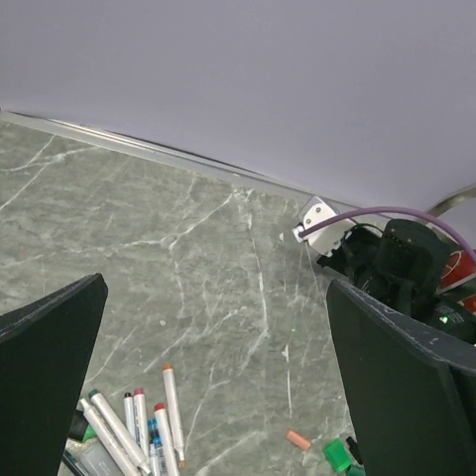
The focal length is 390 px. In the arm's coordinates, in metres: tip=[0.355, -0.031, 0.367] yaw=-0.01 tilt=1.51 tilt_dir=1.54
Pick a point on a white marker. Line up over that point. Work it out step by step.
White marker: at (105, 436)
Spot straight below the gripper: (112, 432)
Error right in the image ≈ -0.007 m
Error up in the image ≈ -0.005 m
Image right, in the arm's axes = (cos(yaw), sin(yaw)) = (cos(-0.01), sin(-0.01)) = (1.000, -0.010)
Image up, in the arm's axes = (-sin(yaw), cos(yaw)) = (0.010, 1.000)
Move = error right * image right + error up * image up = -0.007 * (1.000, -0.010) + (-0.005) * (0.010, 1.000) = (-0.007, -0.005) m
Goal = tip + move = (0.355, -0.031) + (-0.007, -0.005) = (0.348, -0.036) m
Length of the move = sqrt((-0.007)^2 + (-0.005)^2) = 0.009 m
Lined up to begin with (within 0.02 m)? 0.009 < 0.02, so yes
